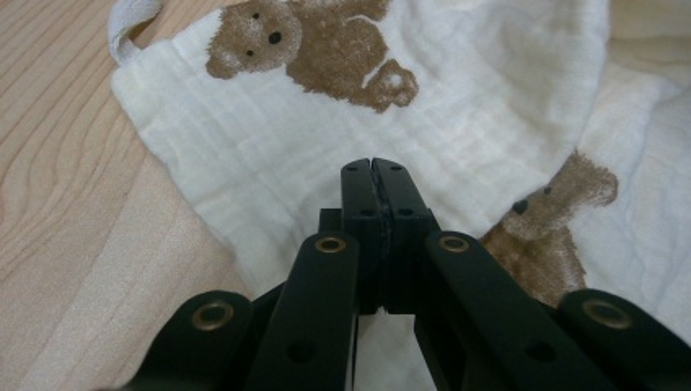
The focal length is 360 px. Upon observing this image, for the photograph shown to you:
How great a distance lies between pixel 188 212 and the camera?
112mm

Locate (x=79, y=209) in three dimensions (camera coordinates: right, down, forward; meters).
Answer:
(-0.084, 0.004, 0.110)

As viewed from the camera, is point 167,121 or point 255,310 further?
point 167,121

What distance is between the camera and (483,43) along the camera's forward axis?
0.432 feet

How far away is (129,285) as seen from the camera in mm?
106

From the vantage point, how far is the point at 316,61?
128 mm

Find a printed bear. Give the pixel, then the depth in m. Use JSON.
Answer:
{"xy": [315, 49], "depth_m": 0.129}

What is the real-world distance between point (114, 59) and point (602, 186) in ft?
0.545

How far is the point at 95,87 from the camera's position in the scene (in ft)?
0.396

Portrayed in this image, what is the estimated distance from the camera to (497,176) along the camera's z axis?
0.105 meters

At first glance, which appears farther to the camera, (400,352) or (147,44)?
(147,44)

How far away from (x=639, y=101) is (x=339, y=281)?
136 mm

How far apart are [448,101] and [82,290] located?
133 mm

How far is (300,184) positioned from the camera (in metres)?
0.116

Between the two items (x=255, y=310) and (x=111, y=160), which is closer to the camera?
(x=255, y=310)

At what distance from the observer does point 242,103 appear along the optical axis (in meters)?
0.122

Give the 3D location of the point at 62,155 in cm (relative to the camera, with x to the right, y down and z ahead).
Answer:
(-9.2, -1.3, 11.4)

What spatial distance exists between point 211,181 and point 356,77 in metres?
0.062
